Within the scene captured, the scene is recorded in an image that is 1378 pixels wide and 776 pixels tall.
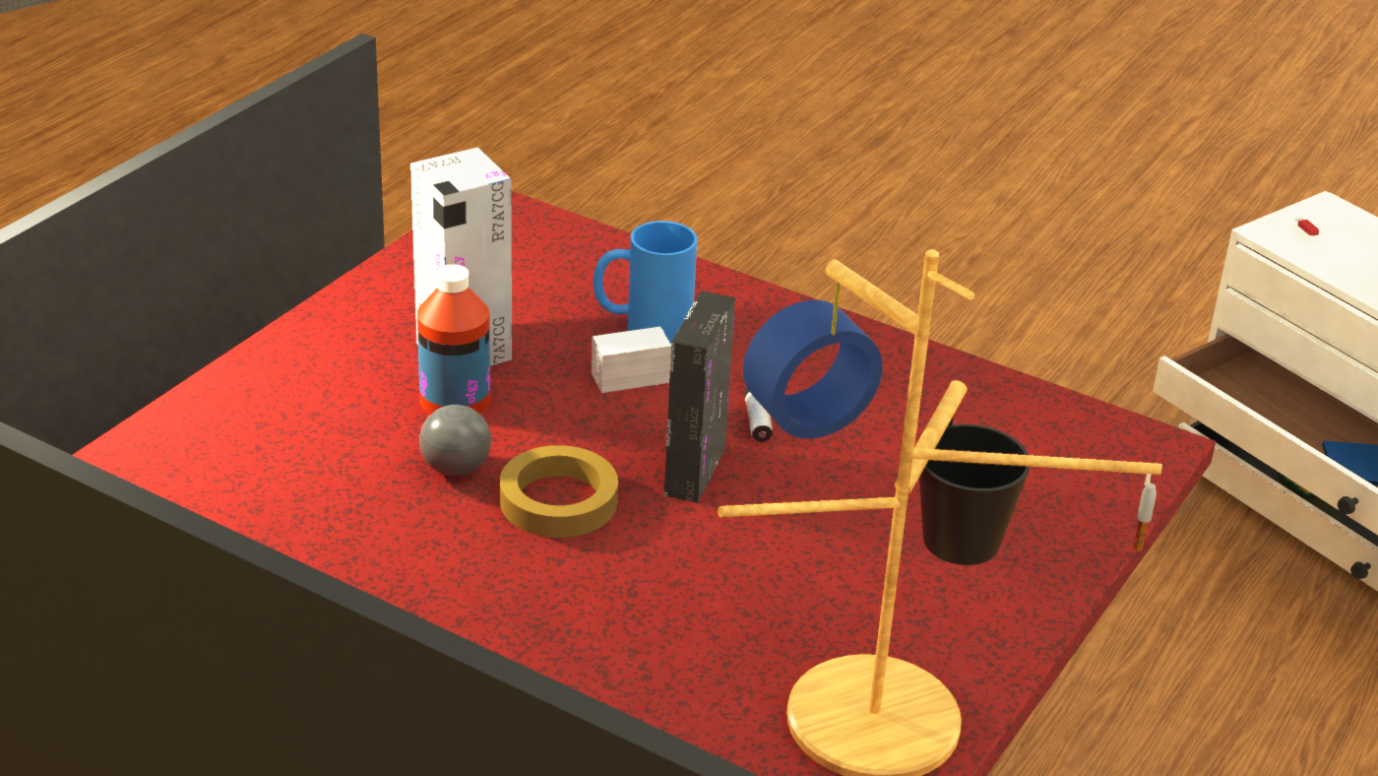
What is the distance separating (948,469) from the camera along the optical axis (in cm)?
169.1

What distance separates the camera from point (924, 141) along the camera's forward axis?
178.73 inches

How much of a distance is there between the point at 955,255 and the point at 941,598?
2335 millimetres

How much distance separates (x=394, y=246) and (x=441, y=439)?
17.27 inches

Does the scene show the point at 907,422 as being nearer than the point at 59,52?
Yes

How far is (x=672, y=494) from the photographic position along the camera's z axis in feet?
6.493

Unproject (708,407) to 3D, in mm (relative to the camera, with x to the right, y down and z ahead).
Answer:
(17, 17, 1933)

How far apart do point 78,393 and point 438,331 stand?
1.485ft

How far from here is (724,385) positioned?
1986mm

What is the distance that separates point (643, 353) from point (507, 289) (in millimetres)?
148

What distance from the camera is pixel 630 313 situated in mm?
2187

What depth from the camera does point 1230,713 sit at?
122.51 inches

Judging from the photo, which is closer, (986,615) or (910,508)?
(986,615)

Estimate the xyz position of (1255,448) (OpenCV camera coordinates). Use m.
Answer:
(0.880, 0.094, 3.327)

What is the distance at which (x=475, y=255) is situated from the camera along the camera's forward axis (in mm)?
2065

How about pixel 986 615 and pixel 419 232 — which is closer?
pixel 986 615

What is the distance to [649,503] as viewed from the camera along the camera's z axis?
1973 mm
